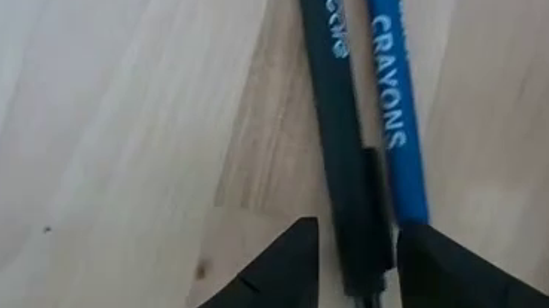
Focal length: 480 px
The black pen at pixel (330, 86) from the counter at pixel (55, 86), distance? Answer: About 60mm.
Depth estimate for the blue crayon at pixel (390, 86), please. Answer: Its depth is about 112mm.
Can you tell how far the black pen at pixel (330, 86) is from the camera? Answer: It's about 109mm away.
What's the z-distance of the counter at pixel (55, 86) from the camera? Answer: I'd say 109mm.
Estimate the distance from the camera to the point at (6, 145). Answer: 107mm, roughly.
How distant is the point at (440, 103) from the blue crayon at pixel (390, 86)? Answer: roughly 17mm
